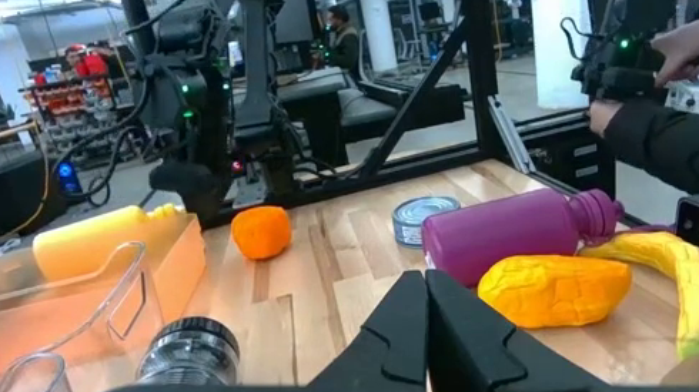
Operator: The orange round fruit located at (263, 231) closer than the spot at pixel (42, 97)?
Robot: yes
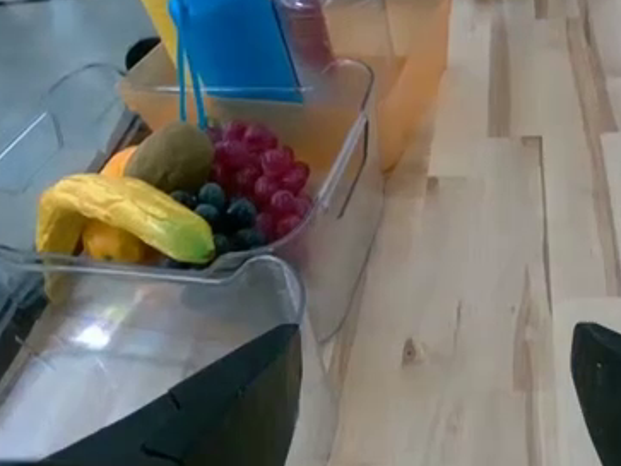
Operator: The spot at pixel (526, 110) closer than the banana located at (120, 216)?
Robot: no
